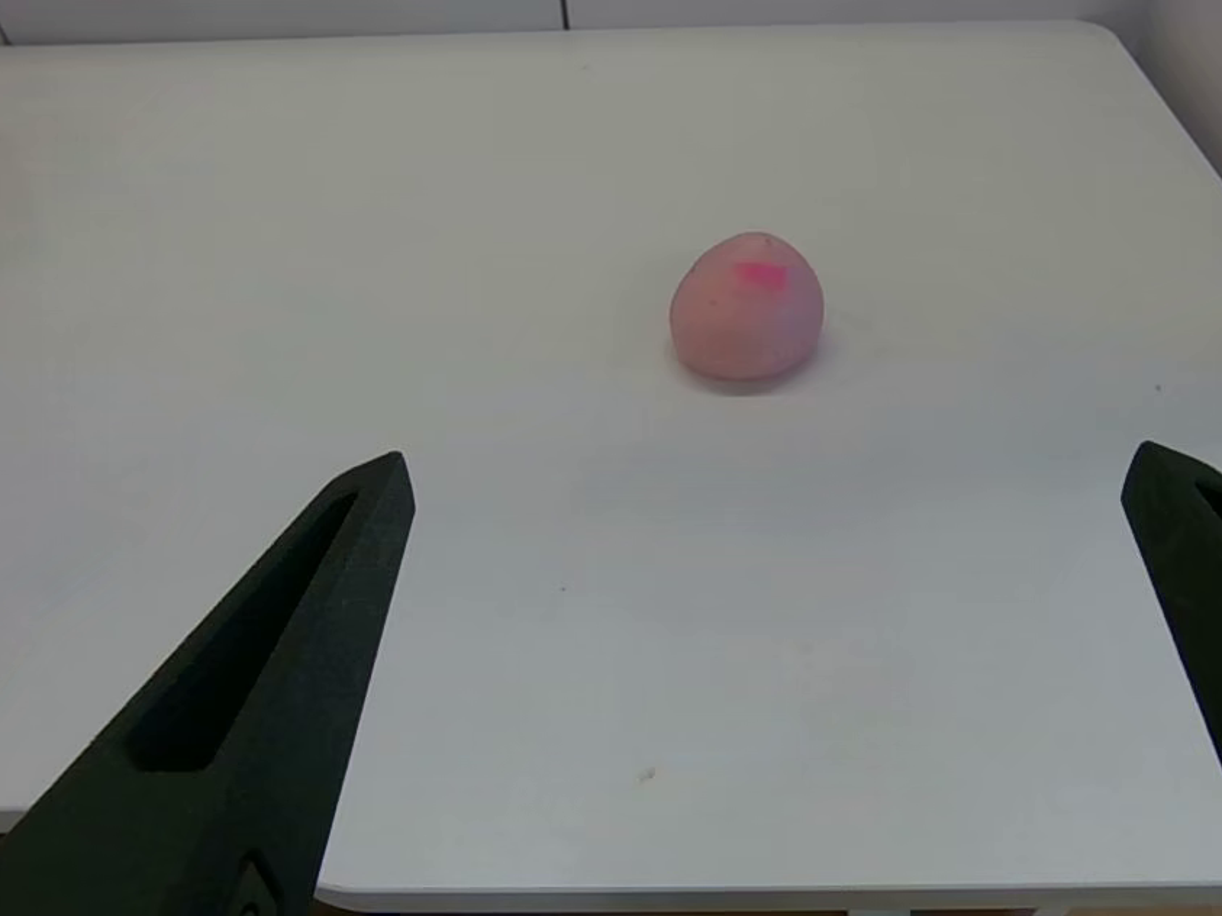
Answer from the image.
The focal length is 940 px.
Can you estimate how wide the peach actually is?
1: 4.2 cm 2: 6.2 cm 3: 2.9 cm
2
